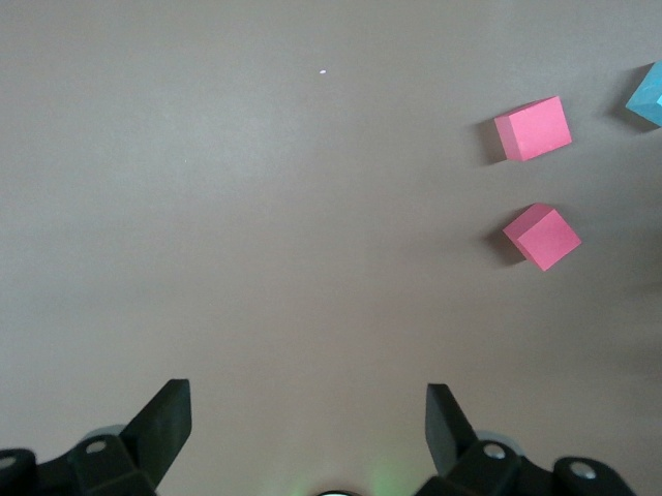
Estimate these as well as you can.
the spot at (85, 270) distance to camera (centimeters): 63.7
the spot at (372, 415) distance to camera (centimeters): 66.7
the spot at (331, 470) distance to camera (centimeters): 70.0
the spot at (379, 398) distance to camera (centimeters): 65.8
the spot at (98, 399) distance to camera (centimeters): 69.8
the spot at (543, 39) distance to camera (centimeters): 51.2
